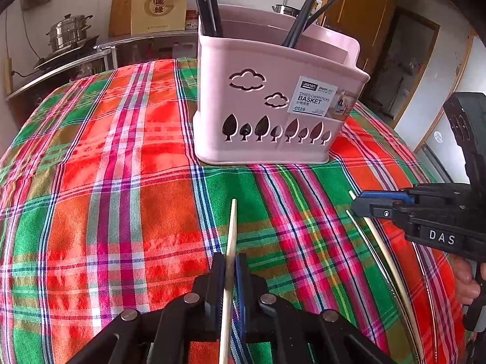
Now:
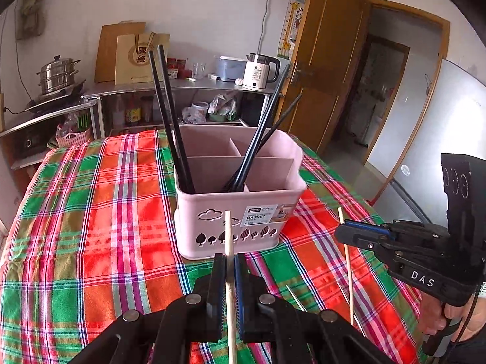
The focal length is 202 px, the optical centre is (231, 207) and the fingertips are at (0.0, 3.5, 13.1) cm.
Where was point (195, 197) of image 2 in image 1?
[228, 43]
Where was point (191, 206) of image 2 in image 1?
[221, 57]
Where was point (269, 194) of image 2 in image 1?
[329, 65]
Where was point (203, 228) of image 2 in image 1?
[235, 105]
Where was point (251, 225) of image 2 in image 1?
[302, 114]
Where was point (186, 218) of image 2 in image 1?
[212, 80]
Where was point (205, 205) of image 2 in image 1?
[241, 60]
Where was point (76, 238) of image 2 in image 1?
[64, 150]
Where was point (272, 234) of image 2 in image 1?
[325, 142]
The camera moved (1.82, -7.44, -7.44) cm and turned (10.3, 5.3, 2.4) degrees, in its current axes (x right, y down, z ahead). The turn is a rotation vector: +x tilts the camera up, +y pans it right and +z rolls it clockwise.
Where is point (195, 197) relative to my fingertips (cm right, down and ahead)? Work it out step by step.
Same point in image 1: (228, 43)
Lens distortion: too large to triangulate
Depth by eye ≈ 18.3 cm
Right of the camera = (x - centre x) × depth / focal length = (195 - 231) × 18.3 / 202 = -3.3 cm
Down from the camera = (y - centre y) × depth / focal length = (197 - 207) × 18.3 / 202 = -0.9 cm
From the fingertips = (right, down, depth) - fingertips = (-3.3, -0.9, 18.3) - (0.0, 3.5, 13.1) = (-3.3, -4.4, 5.2) cm
Is that point where the fingertips would close? no
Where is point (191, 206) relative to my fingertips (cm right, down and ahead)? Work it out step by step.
Same point in image 1: (221, 57)
Lens distortion: too large to triangulate
Depth by eye ≈ 19.1 cm
Right of the camera = (x - centre x) × depth / focal length = (191 - 231) × 19.1 / 202 = -3.8 cm
Down from the camera = (y - centre y) × depth / focal length = (206 - 207) × 19.1 / 202 = -0.1 cm
From the fingertips = (right, down, depth) - fingertips = (-3.8, -0.1, 19.1) - (0.0, 3.5, 13.1) = (-3.8, -3.6, 6.0) cm
Is that point where the fingertips would close? no
